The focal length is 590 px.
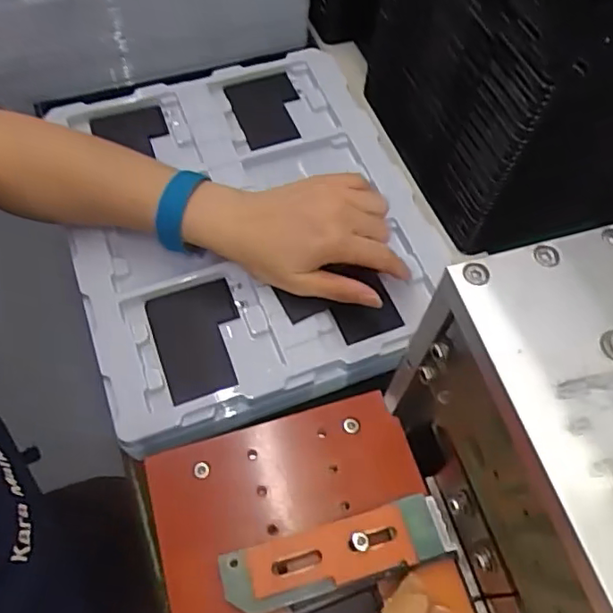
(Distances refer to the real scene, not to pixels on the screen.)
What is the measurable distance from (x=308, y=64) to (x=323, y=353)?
31.1cm

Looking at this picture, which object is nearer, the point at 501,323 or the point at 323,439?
the point at 501,323

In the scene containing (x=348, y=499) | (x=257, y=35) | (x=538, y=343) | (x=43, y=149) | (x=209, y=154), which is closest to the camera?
(x=538, y=343)

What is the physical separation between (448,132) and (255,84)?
197 mm

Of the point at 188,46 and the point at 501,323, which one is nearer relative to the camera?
the point at 501,323

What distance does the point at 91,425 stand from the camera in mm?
432

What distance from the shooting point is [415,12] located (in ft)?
1.667

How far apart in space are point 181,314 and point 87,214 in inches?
4.02

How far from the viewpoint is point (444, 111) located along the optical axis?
0.490 meters

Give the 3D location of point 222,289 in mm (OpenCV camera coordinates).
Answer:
(-66, -13, 464)

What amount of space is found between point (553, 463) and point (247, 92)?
479mm

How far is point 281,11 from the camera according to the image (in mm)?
565

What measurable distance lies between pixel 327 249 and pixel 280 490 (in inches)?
6.76

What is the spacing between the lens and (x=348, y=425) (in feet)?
1.077

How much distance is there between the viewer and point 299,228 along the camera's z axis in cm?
41.1

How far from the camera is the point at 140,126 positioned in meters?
0.536

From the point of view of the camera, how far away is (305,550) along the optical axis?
287 mm

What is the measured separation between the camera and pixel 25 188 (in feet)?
1.421

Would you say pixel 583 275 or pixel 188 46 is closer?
pixel 583 275

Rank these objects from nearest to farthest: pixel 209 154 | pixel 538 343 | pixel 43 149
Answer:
pixel 538 343 < pixel 43 149 < pixel 209 154

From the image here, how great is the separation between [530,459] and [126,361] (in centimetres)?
30.6

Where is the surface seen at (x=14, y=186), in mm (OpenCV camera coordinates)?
(-215, -88, 433)

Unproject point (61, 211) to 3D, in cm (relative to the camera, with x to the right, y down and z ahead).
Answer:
(-18.4, -7.1, 44.1)
